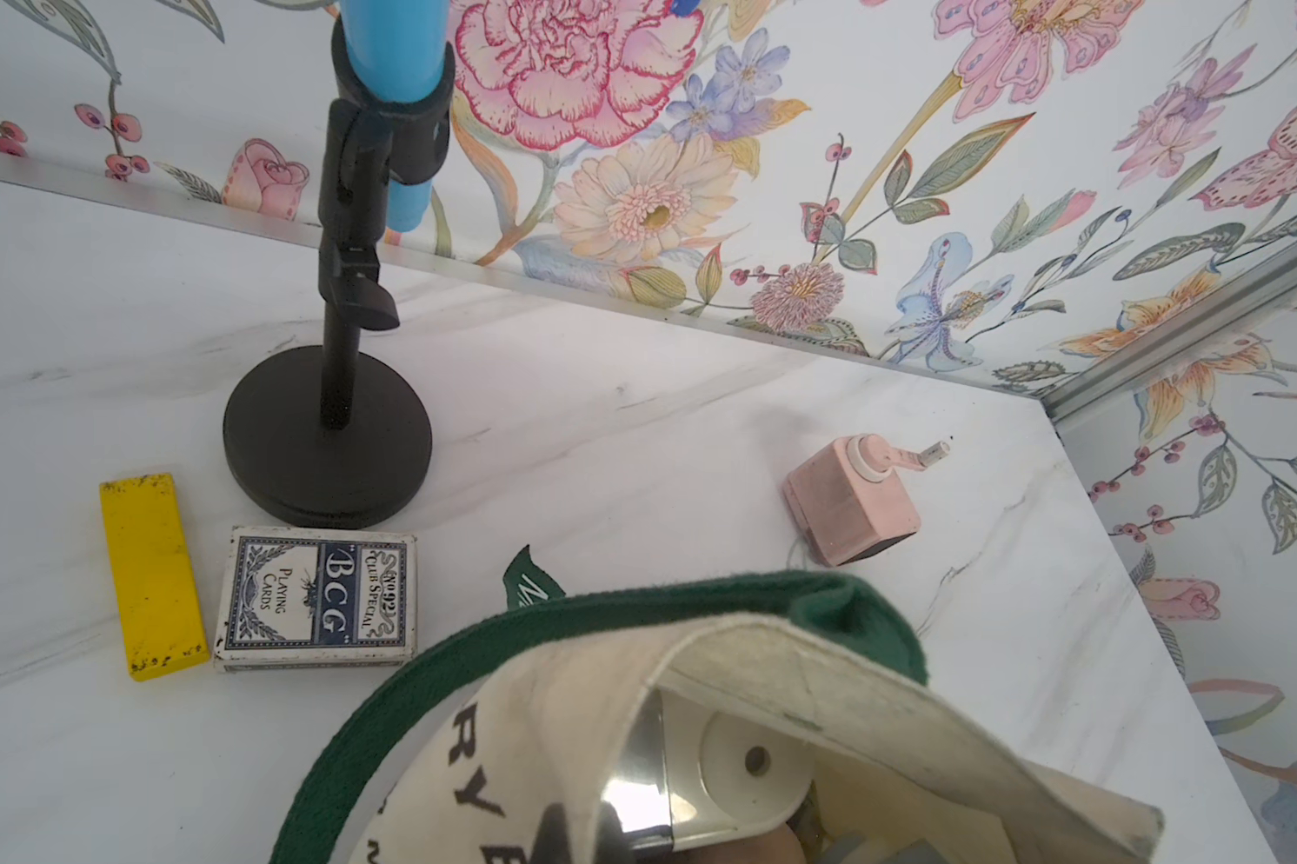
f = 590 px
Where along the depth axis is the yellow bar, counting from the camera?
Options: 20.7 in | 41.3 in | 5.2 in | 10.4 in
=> 10.4 in
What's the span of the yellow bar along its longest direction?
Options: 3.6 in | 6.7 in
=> 3.6 in
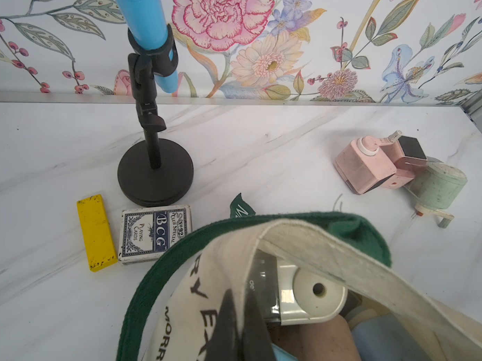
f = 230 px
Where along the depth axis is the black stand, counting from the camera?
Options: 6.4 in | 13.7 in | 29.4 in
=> 13.7 in
